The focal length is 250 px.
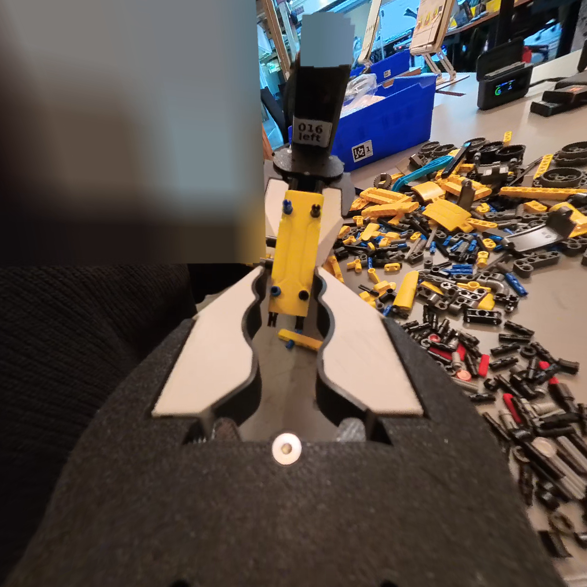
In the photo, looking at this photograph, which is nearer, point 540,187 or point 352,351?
point 352,351

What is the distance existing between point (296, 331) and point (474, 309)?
0.149m

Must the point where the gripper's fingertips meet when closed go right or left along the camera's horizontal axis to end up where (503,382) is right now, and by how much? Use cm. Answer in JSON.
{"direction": "right", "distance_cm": 12.7}

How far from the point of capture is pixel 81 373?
0.160 metres

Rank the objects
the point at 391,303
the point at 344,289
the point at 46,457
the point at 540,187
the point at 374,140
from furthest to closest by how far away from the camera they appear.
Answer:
the point at 374,140 → the point at 540,187 → the point at 391,303 → the point at 46,457 → the point at 344,289

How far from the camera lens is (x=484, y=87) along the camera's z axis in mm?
489

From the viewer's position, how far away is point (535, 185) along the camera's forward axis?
0.264 m

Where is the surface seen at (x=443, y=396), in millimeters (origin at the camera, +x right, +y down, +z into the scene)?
(41, 28, 67)

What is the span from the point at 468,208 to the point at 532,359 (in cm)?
17.6

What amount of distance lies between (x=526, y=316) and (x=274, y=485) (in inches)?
8.59

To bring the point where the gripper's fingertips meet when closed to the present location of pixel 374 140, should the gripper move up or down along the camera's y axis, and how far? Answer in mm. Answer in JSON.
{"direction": "up", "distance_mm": 293}

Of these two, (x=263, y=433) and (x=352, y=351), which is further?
(x=263, y=433)

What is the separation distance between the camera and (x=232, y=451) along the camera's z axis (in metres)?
0.052

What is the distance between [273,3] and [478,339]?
6813 millimetres

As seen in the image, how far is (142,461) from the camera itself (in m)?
0.054

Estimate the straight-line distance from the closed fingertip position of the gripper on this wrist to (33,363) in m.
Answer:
0.194

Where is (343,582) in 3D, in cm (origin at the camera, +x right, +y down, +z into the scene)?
(0.8, 4.3, 3.7)

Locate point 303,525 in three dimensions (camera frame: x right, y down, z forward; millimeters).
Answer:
(2, 40, 42)

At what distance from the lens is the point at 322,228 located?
203mm

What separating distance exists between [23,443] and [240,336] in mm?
140

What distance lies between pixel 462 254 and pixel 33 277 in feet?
1.122

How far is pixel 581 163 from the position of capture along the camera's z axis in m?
0.276

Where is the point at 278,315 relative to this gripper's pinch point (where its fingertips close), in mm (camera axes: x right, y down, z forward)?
(-16, 39, 126)

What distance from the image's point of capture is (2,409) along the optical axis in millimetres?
122

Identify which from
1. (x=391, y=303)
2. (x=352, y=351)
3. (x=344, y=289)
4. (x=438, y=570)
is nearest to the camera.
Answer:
(x=438, y=570)

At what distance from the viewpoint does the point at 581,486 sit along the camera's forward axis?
0.365 feet

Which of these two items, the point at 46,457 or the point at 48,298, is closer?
the point at 46,457
